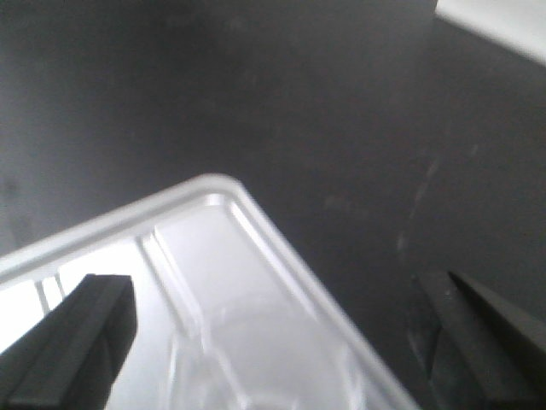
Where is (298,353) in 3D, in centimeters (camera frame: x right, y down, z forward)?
(1.1, 6.7, 17.5)

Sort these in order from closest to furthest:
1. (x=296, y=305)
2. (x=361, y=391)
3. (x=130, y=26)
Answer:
(x=361, y=391), (x=296, y=305), (x=130, y=26)

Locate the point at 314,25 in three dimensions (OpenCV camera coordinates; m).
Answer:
(0.041, -0.159, 0.406)

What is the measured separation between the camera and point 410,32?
40.3 centimetres

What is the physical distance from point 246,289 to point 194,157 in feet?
0.326

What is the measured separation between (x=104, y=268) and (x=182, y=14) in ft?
0.966

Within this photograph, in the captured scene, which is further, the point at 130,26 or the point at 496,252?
the point at 130,26

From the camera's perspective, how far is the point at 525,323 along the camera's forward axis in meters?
0.081

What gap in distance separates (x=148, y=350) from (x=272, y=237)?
78 mm

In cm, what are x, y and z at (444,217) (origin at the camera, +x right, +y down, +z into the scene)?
(9.6, 1.5, 23.6)

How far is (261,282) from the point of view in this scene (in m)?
0.196

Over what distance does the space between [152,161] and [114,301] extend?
0.553ft

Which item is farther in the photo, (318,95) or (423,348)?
(318,95)

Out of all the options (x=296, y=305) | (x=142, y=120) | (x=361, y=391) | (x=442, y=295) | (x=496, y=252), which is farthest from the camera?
(x=142, y=120)

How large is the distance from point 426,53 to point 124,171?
278 millimetres

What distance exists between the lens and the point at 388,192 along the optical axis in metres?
0.246

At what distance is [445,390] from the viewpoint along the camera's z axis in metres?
0.087

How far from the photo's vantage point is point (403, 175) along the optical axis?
257mm

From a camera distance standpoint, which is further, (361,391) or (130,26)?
(130,26)

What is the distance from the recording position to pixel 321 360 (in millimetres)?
173

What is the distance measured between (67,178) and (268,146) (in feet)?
0.391

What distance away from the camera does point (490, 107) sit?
317mm

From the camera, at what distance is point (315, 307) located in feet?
0.624
